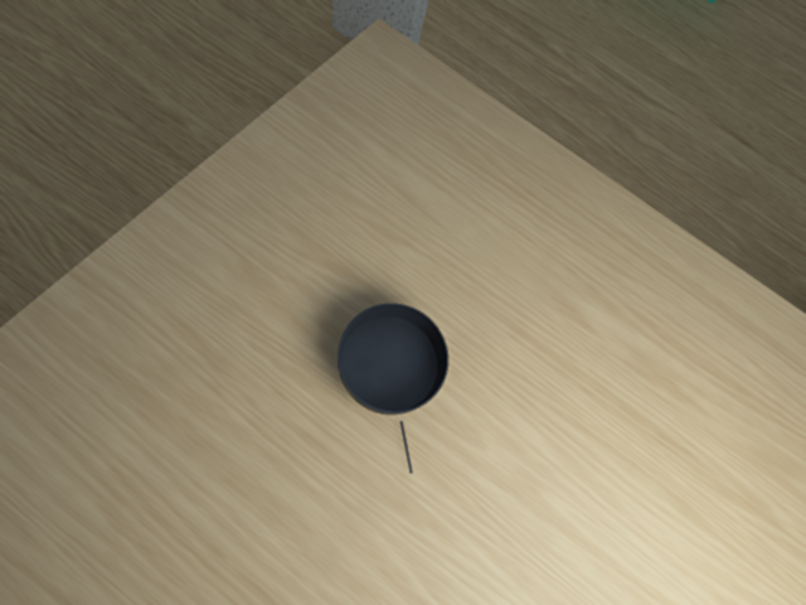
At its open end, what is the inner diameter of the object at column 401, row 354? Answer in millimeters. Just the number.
129
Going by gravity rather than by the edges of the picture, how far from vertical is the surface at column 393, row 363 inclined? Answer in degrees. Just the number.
90
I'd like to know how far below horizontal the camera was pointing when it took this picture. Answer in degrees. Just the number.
67
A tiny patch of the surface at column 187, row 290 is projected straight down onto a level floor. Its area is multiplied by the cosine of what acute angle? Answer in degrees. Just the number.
0
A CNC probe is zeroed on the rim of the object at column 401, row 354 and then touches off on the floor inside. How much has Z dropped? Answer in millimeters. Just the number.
38
